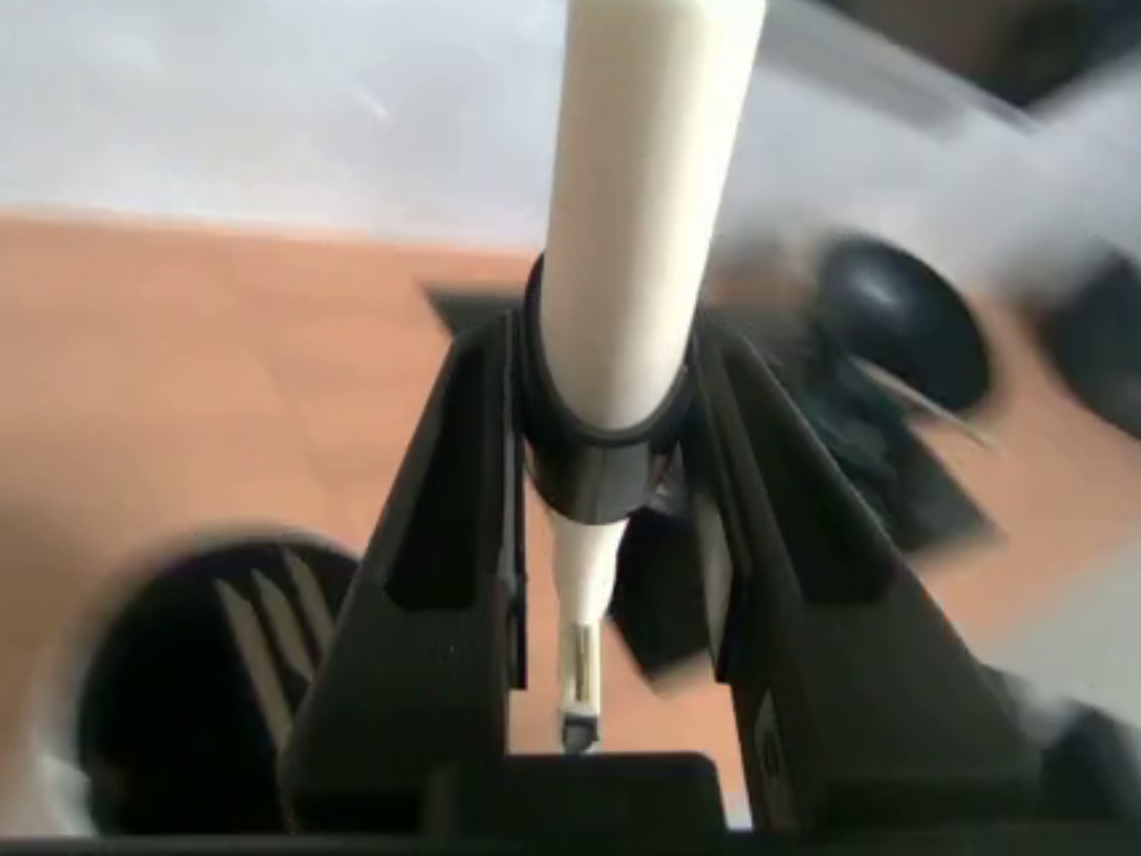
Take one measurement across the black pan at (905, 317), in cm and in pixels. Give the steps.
Physical size ≈ 24.1 cm
Edges: (816, 264), (990, 368)
Apparent size = √((990 - 816)² + (368 - 264)²) = 203 px
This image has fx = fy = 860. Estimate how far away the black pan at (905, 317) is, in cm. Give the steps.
Depth = focal length · physical size / apparent size = 860 · 24.1 / 203 = 102.1 cm
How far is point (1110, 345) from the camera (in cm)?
138.3
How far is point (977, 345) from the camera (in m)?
1.02
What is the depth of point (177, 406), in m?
0.56
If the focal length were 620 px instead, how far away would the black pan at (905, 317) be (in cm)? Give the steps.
Depth = focal length · physical size / apparent size = 620 · 24.1 / 203 = 73.6 cm
